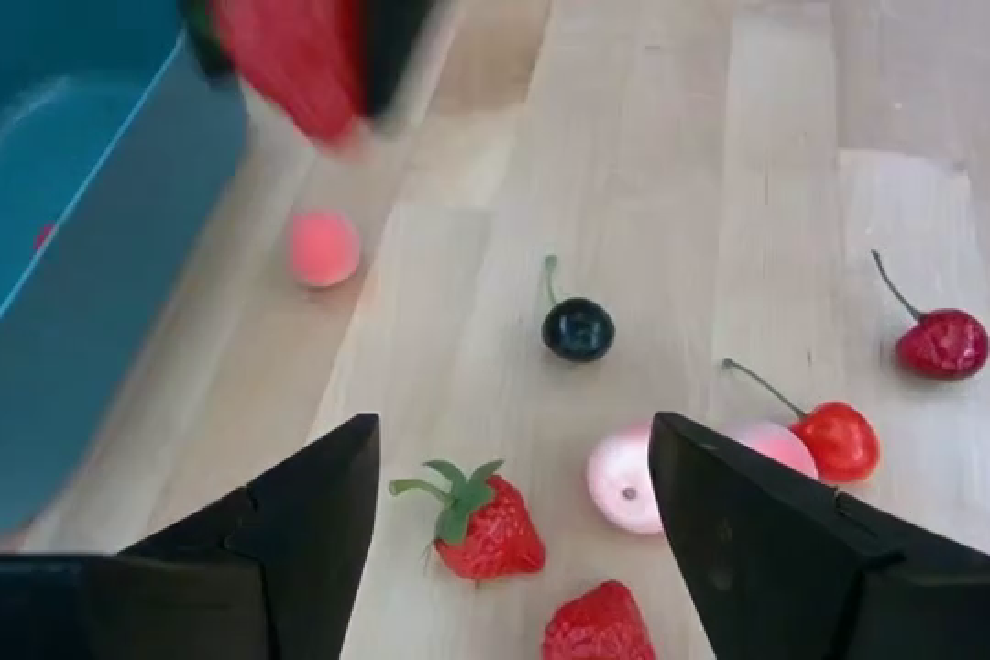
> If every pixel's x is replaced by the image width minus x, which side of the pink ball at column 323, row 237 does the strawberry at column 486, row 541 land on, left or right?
left
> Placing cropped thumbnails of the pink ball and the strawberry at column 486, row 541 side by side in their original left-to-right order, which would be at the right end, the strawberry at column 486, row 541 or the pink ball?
the strawberry
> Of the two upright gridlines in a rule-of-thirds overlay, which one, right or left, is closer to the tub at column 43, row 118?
left
